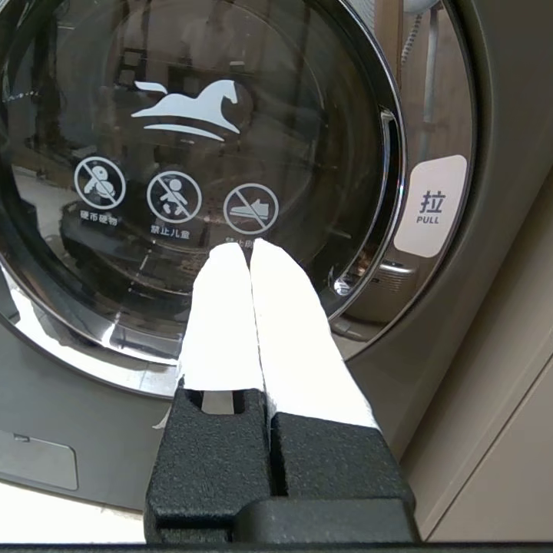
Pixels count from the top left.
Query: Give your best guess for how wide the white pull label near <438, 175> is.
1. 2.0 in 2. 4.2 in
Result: 1.
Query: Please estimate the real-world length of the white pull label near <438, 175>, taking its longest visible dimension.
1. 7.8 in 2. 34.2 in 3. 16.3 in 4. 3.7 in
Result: 4.
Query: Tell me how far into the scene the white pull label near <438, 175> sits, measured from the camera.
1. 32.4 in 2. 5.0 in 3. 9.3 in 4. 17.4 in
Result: 4.
